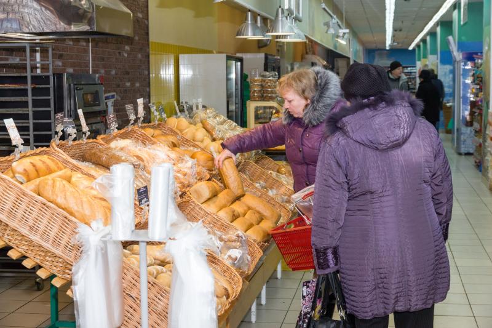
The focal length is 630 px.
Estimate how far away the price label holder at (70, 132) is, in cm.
376.0
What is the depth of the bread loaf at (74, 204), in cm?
288.5
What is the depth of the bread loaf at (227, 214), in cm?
409.0
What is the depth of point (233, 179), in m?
4.555
